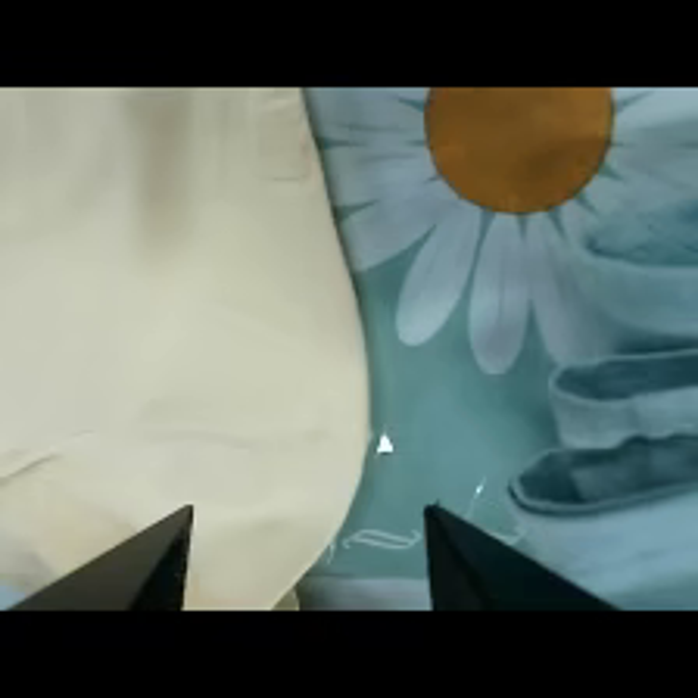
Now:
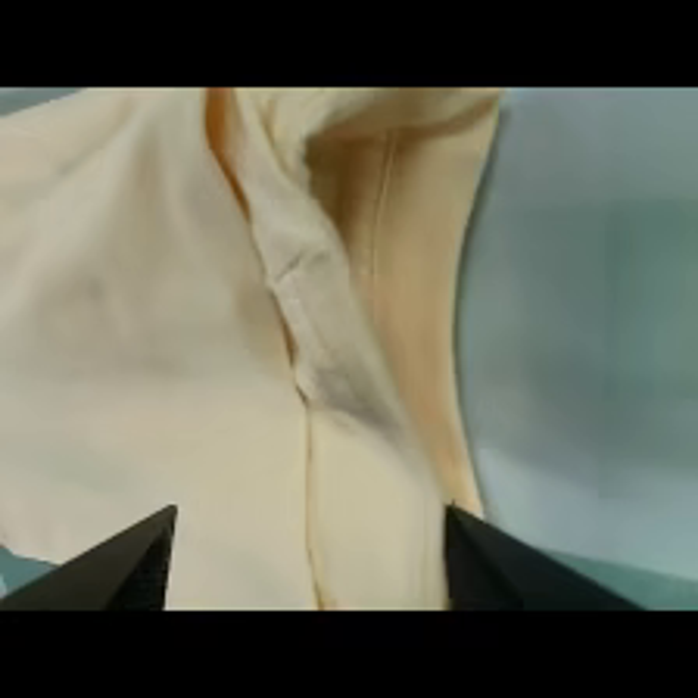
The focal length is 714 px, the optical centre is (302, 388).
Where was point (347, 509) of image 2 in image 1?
out of view
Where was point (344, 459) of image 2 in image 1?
out of view
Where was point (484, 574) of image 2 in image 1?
on the gripper
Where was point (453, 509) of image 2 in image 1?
on the gripper
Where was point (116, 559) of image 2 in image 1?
on the gripper
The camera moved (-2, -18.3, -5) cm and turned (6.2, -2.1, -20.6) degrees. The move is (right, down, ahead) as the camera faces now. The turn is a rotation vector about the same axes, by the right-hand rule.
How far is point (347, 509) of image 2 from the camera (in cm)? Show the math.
Same point in image 1: out of view, so can't triangulate
Depth by eye ≈ 20.7 cm
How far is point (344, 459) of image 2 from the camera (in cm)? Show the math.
Same point in image 1: out of view, so can't triangulate
Depth by eye ≈ 20.3 cm
